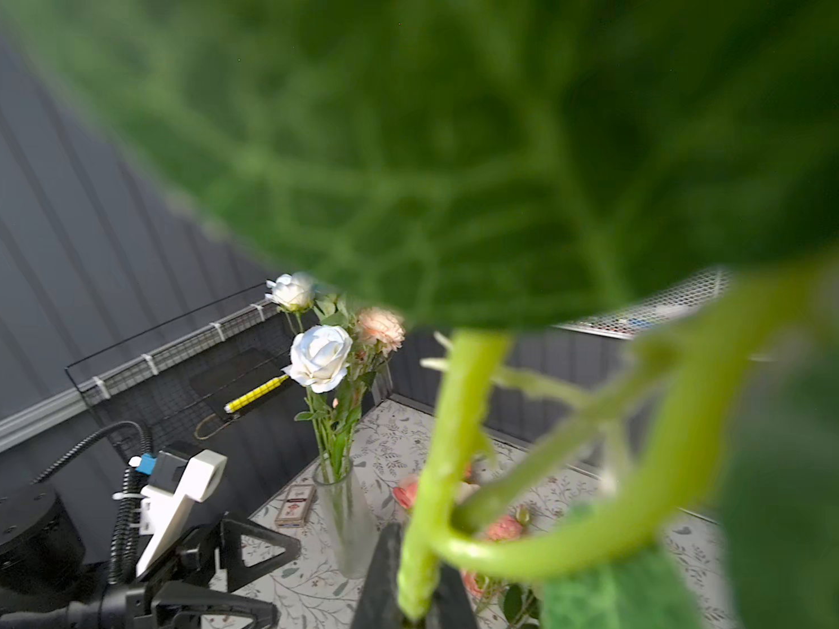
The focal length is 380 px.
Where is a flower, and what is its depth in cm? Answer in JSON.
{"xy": [317, 370], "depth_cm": 43.2}
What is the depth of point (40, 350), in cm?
56.7
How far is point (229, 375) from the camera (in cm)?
75.4
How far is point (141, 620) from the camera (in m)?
0.259
